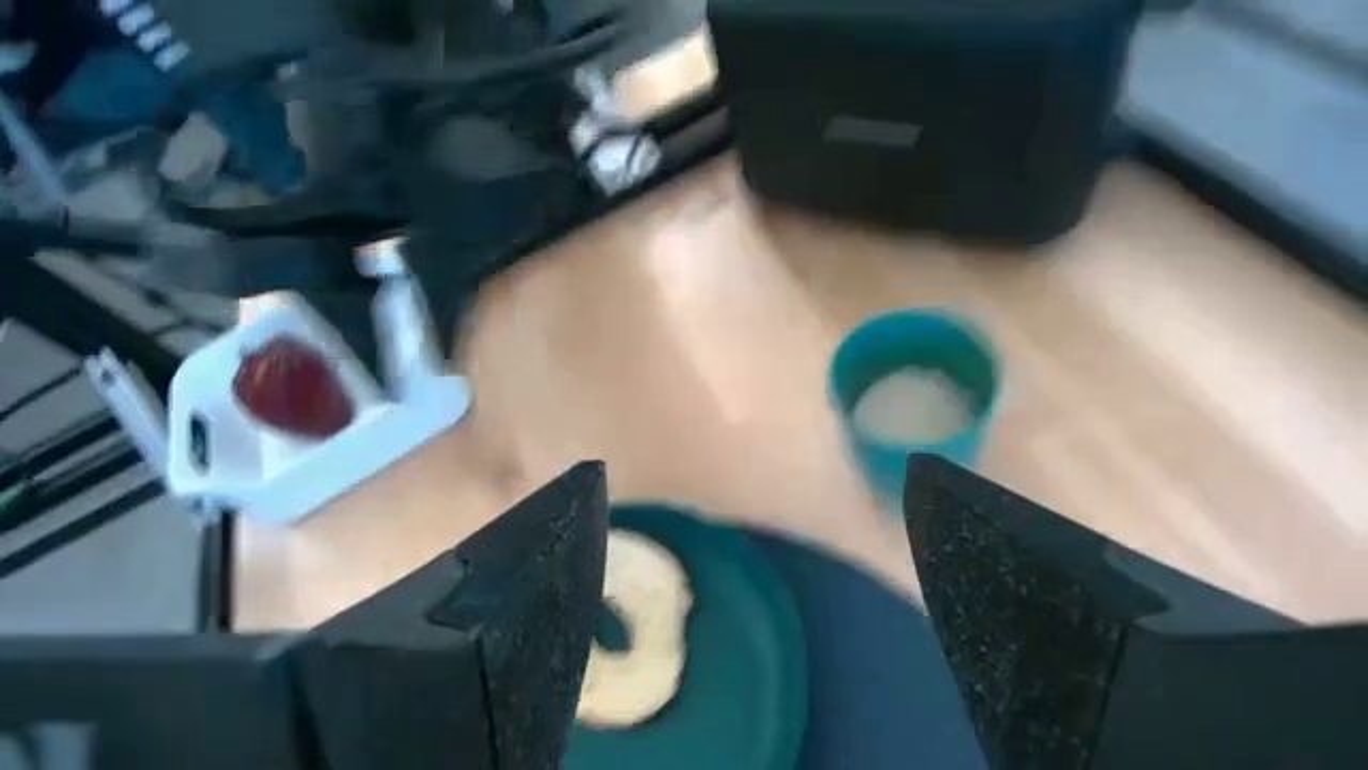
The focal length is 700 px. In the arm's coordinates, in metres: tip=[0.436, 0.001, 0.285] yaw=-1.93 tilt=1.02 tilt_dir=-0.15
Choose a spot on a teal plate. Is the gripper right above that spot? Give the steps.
Teal plate: at (729, 726)
Where the gripper would land: (893, 762)
Error right in the image ≈ -0.077 m
Error up in the image ≈ 0.018 m
Image right, in the arm's axes = (cos(yaw), sin(yaw)) = (cos(-1.93), sin(-1.93)) = (-0.352, -0.936)
Image up, in the arm's axes = (-sin(yaw), cos(yaw)) = (0.936, -0.352)
Move = error right × image right + error up × image up = -0.077 × (-0.352, -0.936) + 0.018 × (0.936, -0.352) = (0.044, 0.066) m
Goal = tip + move = (0.436, 0.001) + (0.044, 0.066) = (0.480, 0.067) m
Distance to move = √(0.044² + 0.066²) = 0.079 m
Lined up (within 0.02 m)? 0.079 ≥ 0.02, so no
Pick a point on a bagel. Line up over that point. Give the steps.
Bagel: at (629, 687)
Where the gripper would land: (893, 762)
Error right in the image ≈ -0.128 m
Error up in the image ≈ 0.037 m
Image right, in the arm's axes = (cos(yaw), sin(yaw)) = (cos(-1.93), sin(-1.93)) = (-0.352, -0.936)
Image up, in the arm's axes = (-sin(yaw), cos(yaw)) = (0.936, -0.352)
Move = error right × image right + error up × image up = -0.128 × (-0.352, -0.936) + 0.037 × (0.936, -0.352) = (0.080, 0.107) m
Goal = tip + move = (0.436, 0.001) + (0.080, 0.107) = (0.516, 0.108) m
Distance to move = √(0.080² + 0.107²) = 0.134 m
Lined up to begin with (within 0.02 m)? 0.134 ≥ 0.02, so no
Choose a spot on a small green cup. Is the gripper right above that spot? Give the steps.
Small green cup: at (905, 339)
Where the gripper would land: (893, 762)
Error right in the image ≈ 0.044 m
Error up in the image ≈ 0.182 m
Image right, in the arm's axes = (cos(yaw), sin(yaw)) = (cos(-1.93), sin(-1.93)) = (-0.352, -0.936)
Image up, in the arm's axes = (-sin(yaw), cos(yaw)) = (0.936, -0.352)
Move = error right × image right + error up × image up = 0.044 × (-0.352, -0.936) + 0.182 × (0.936, -0.352) = (0.155, -0.105) m
Goal = tip + move = (0.436, 0.001) + (0.155, -0.105) = (0.591, -0.104) m
Distance to move = √(0.155² + (-0.105)²) = 0.187 m
Lined up (within 0.02 m)? 0.187 ≥ 0.02, so no
